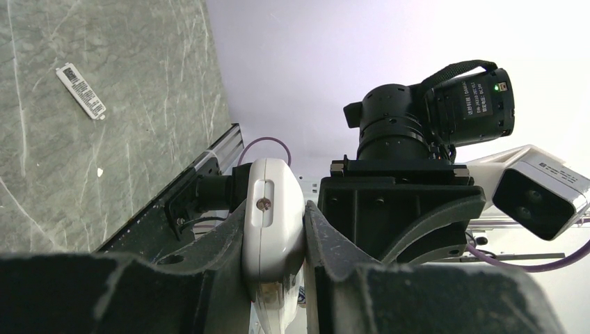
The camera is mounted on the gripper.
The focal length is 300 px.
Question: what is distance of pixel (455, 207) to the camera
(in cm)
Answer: Somewhere near 17.7 cm.

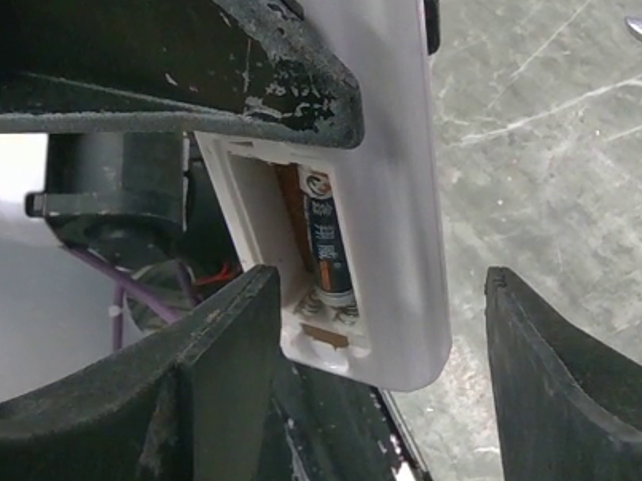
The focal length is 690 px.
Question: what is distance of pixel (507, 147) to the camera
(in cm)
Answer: Somewhere near 40.4 cm.

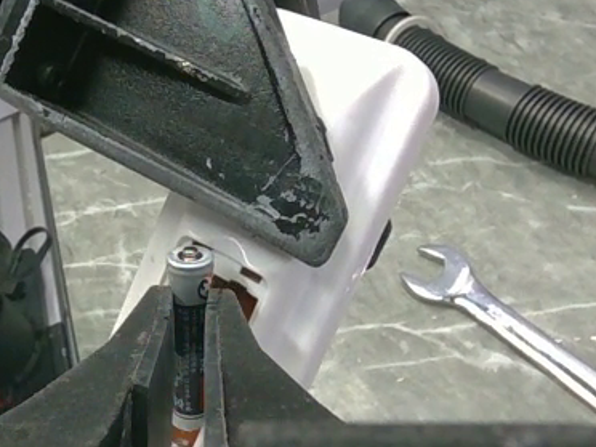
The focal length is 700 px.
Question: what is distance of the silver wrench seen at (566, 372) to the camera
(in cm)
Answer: Somewhere near 43.3 cm.

